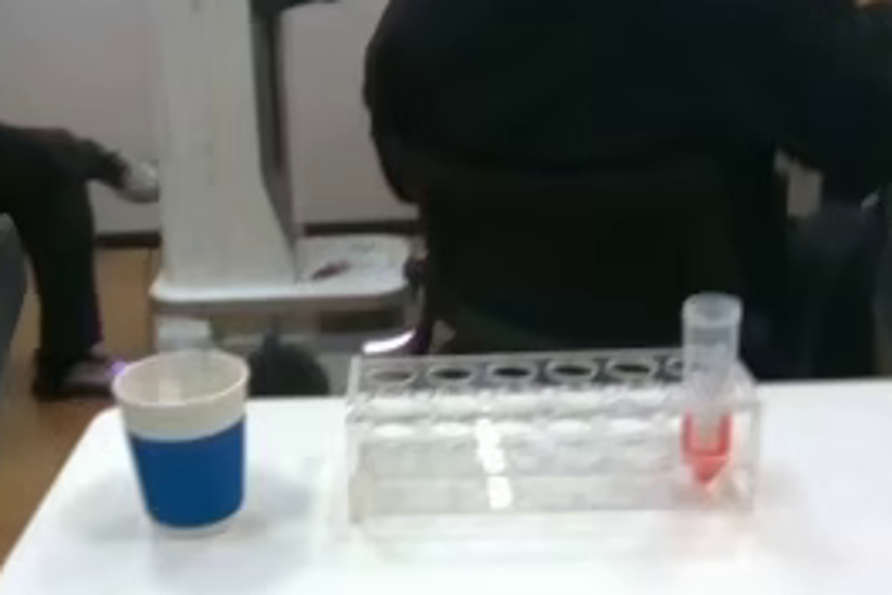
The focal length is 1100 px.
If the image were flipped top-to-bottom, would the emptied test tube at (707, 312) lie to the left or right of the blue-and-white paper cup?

right

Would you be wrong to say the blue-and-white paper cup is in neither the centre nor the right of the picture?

no

